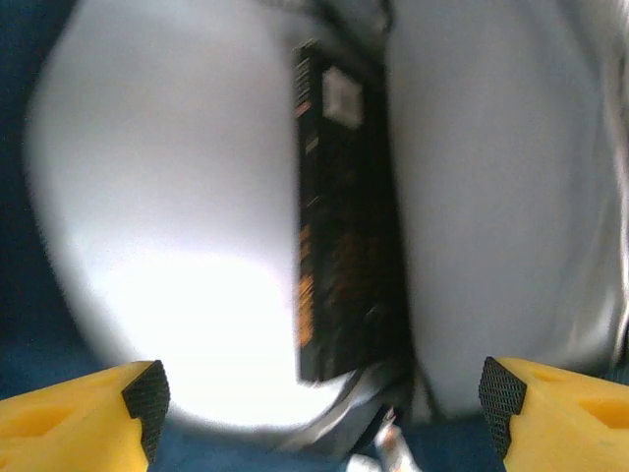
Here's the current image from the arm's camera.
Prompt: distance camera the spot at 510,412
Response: 0.081 metres

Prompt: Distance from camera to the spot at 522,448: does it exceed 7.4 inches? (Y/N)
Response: N

